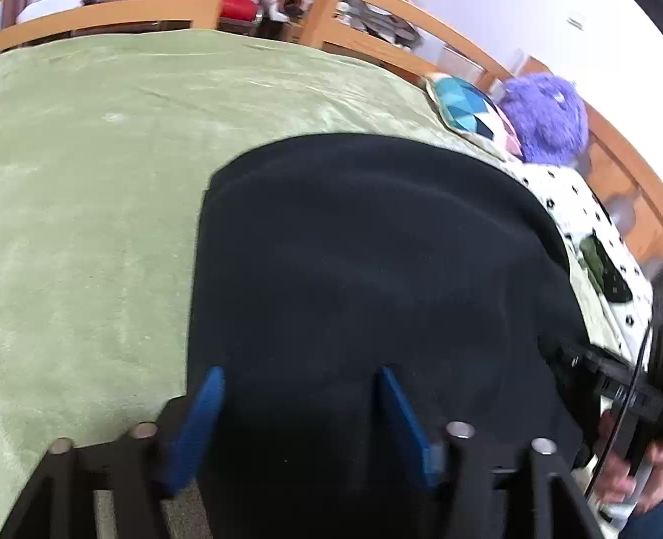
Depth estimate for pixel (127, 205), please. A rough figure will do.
19 centimetres

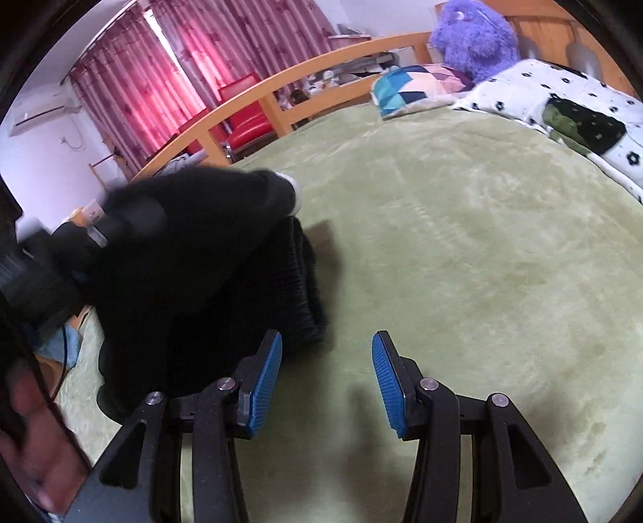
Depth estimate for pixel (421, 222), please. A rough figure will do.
27 centimetres

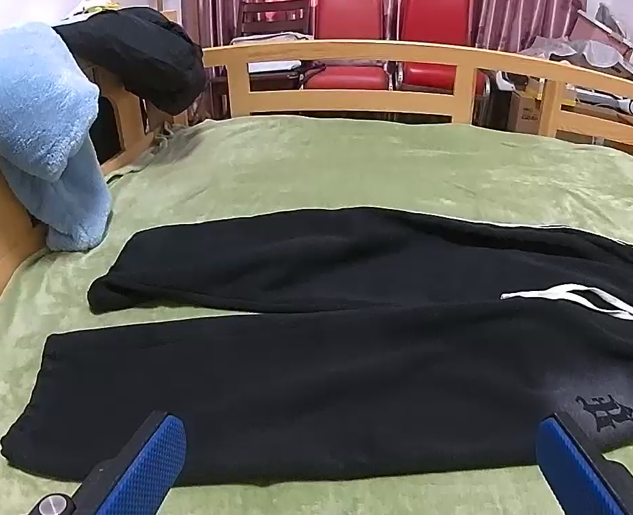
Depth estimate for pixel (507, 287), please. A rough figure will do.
56 centimetres

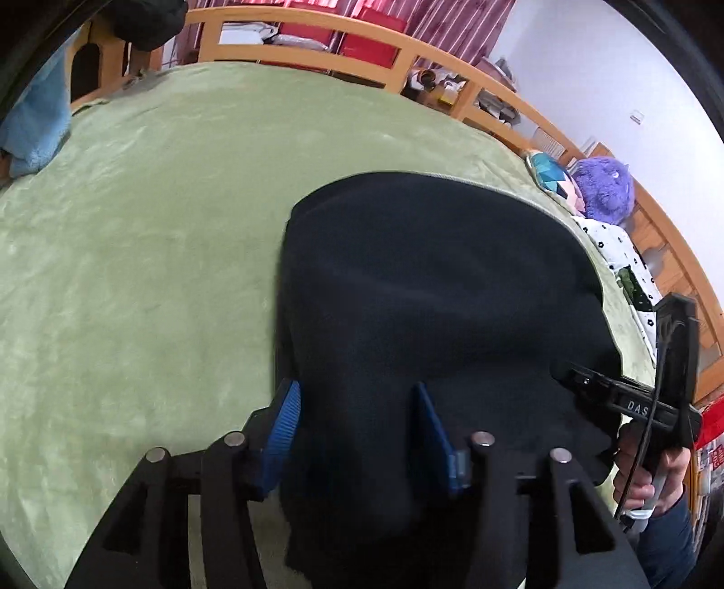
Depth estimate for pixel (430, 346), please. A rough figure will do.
14 centimetres

